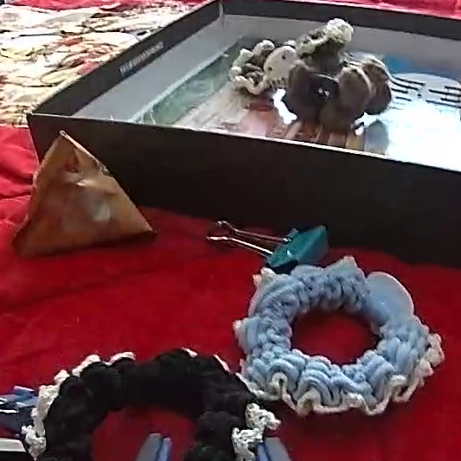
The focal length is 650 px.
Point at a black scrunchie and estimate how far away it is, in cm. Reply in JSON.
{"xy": [163, 413], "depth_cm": 16.4}
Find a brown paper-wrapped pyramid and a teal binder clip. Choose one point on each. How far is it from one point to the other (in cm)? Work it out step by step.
Brown paper-wrapped pyramid: pixel (81, 201), depth ≈ 25.6 cm
Teal binder clip: pixel (297, 246), depth ≈ 24.8 cm
Difference in the image plane ≈ 8.8 cm
Depth difference = 25.6 − 24.8 = 0.8 cm
Straight-line distance = √(difference in the image plane² + depth difference²) = √(8.8² + 0.8²) = 8.8 cm
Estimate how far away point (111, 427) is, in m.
0.164
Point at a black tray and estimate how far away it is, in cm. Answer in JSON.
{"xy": [393, 188], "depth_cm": 23.2}
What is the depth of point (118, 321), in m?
0.235
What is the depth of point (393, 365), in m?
0.182
